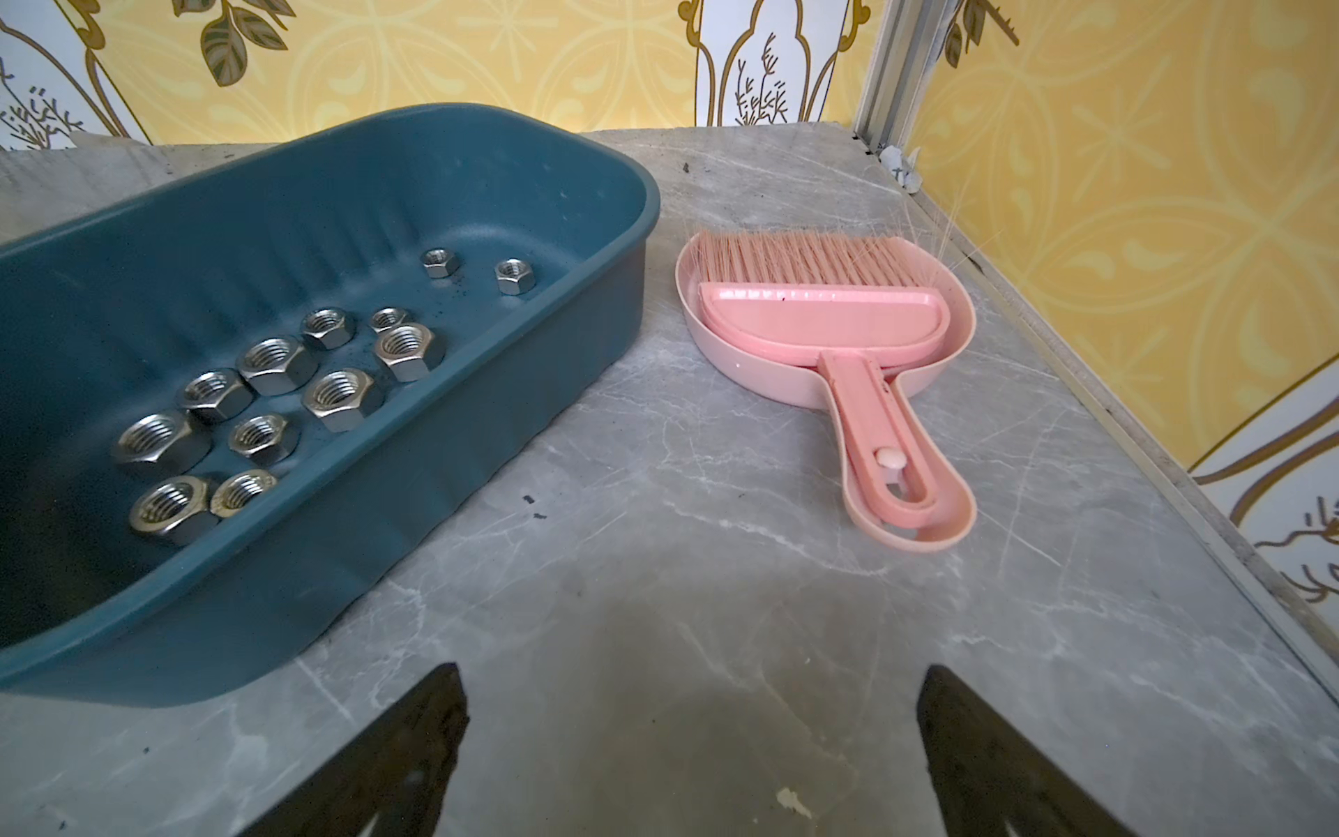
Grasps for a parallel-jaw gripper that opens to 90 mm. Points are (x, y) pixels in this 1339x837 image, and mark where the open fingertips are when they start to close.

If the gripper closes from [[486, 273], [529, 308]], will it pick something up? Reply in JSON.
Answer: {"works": true}

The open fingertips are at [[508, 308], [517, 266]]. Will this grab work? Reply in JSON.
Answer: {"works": false, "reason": "blocked"}

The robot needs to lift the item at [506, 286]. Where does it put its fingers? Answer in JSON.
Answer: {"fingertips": [[483, 269], [543, 306]]}

